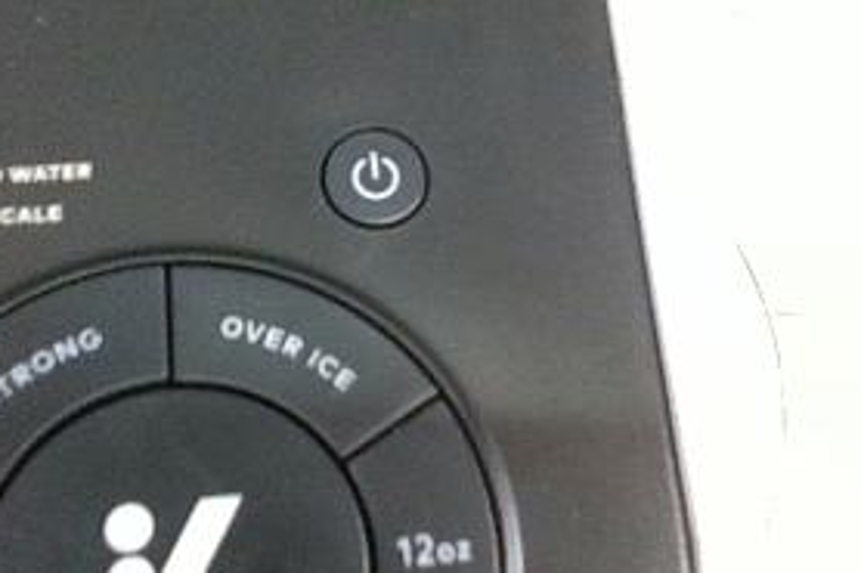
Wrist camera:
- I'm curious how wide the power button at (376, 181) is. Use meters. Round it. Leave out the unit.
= 0.01
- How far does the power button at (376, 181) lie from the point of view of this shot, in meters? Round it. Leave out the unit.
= 0.11
